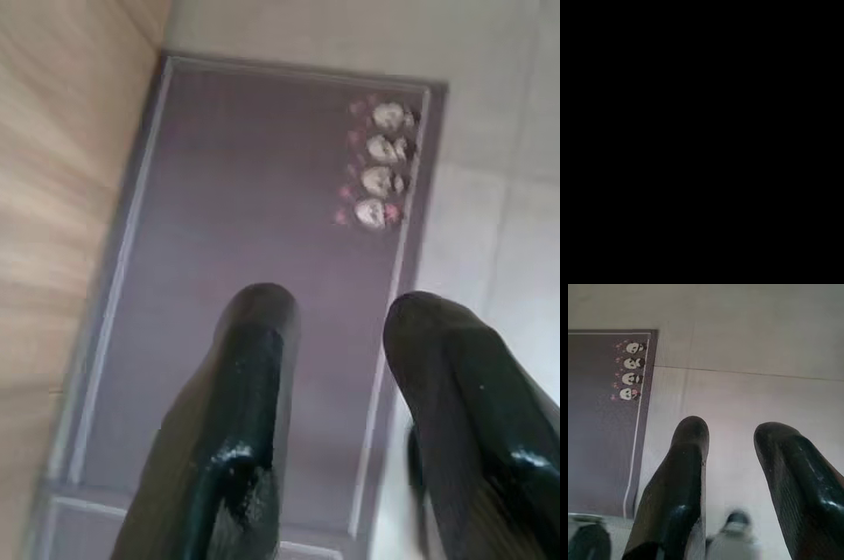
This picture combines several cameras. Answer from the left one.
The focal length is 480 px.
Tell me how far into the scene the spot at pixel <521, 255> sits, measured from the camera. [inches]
Estimated at 25.3 inches.

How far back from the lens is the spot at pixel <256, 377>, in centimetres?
I'd say 6.4 centimetres.

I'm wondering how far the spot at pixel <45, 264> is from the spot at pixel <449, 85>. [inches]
Close to 24.4 inches.

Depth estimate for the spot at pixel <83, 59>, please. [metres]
About 0.575 metres from the camera.

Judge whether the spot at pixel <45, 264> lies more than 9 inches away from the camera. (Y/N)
Y.

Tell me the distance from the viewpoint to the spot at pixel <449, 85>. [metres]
It's roughly 0.696 metres from the lens.

